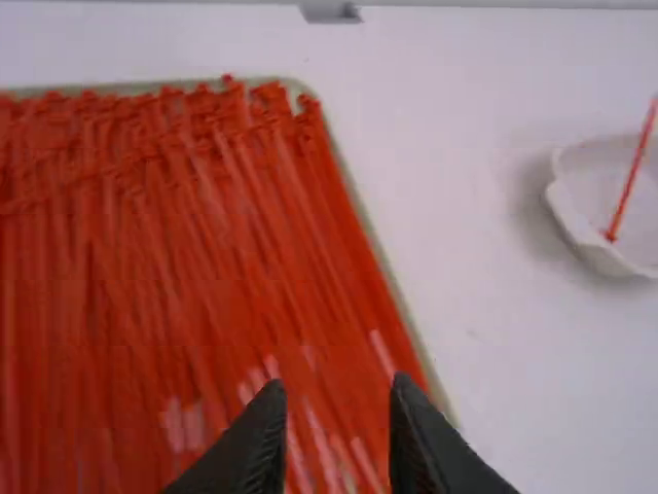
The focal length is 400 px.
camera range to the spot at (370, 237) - 29.8 centimeters
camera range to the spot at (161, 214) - 25.9 centimeters
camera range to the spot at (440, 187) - 34.6 centimeters
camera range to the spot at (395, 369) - 25.3 centimeters
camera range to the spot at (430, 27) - 46.5 centimeters
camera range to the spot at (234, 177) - 28.2 centimeters
